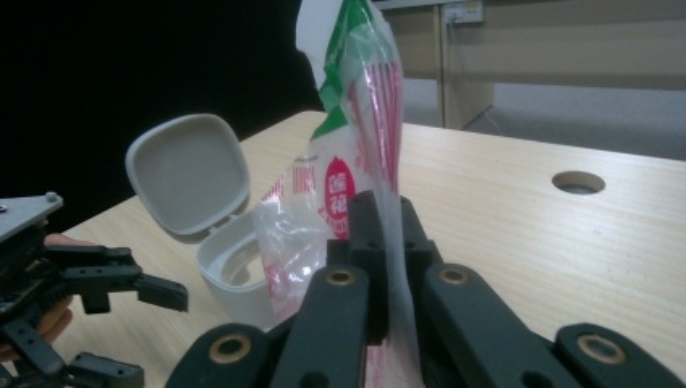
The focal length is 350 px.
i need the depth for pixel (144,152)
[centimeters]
21.2
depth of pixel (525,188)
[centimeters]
39.2
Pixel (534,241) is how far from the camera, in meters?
0.324
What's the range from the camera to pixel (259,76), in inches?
47.3
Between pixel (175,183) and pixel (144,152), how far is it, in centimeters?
2.9
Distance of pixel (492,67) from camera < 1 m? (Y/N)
N
